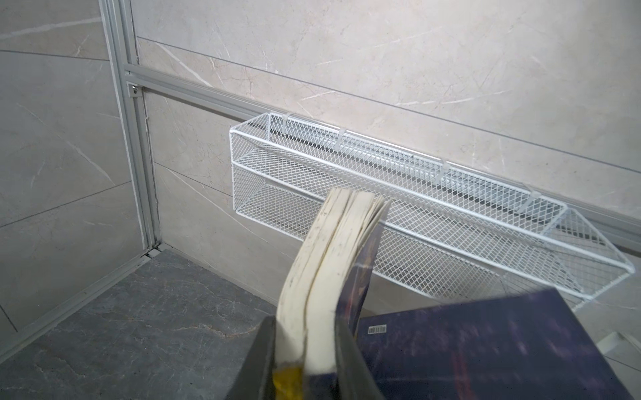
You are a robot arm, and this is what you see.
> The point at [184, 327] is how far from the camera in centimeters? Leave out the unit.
47.7
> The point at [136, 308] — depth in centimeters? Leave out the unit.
48.9
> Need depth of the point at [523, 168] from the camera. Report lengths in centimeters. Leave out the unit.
30.7
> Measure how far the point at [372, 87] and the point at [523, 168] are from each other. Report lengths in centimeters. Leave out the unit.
23.3
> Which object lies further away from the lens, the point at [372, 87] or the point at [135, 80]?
point at [135, 80]
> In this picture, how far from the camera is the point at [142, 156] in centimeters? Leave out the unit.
55.1
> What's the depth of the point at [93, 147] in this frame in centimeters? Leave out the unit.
47.2
